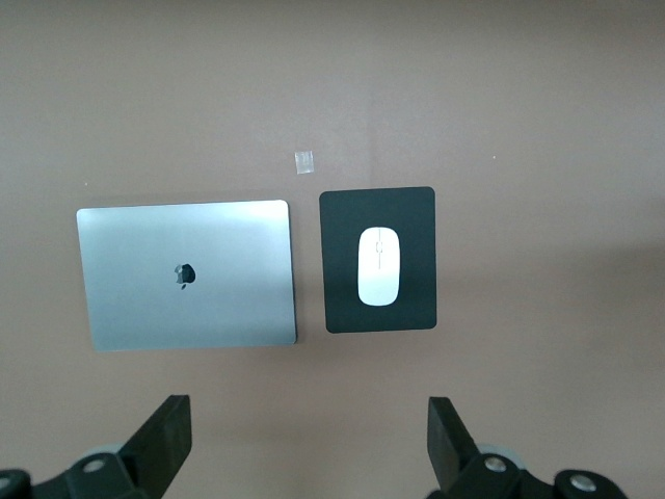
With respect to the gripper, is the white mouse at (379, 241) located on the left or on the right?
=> right
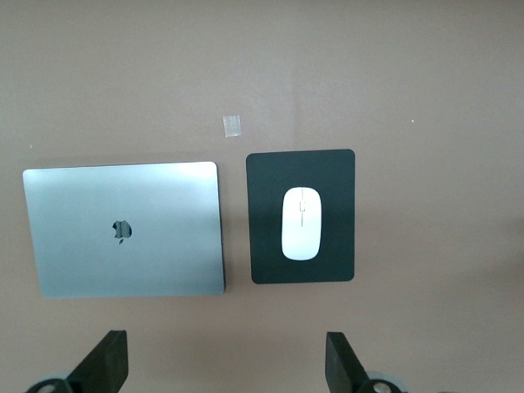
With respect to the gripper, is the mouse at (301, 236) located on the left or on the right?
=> right
